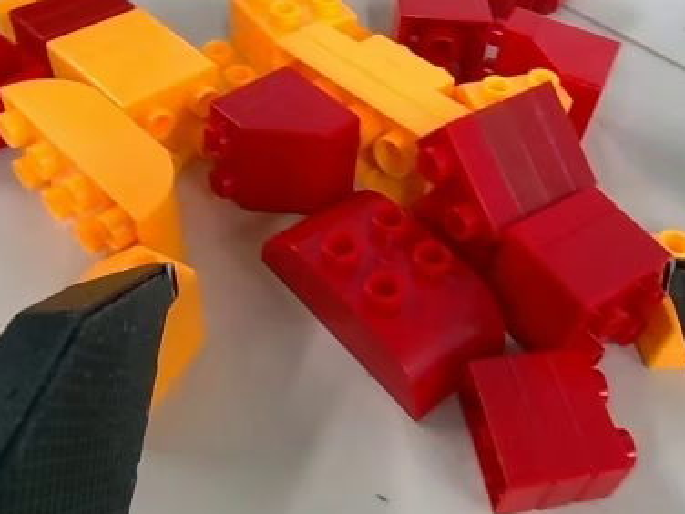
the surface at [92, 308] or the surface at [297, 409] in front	The surface at [92, 308]
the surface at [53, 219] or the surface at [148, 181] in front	The surface at [148, 181]
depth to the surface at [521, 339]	17.8 cm
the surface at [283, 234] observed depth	18.5 cm
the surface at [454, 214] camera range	17.6 cm
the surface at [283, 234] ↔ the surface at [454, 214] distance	4.4 cm
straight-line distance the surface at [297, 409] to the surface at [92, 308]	9.6 cm
